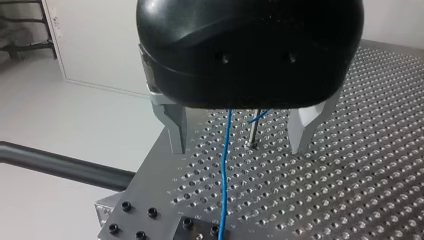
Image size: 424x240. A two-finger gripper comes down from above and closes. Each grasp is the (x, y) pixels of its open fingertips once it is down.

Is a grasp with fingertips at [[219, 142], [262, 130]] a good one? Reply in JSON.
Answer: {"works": false, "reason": "blocked"}

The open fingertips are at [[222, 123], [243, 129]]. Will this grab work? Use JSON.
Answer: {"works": false, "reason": "misses"}

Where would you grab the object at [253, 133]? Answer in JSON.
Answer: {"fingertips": [[241, 129], [264, 135]]}

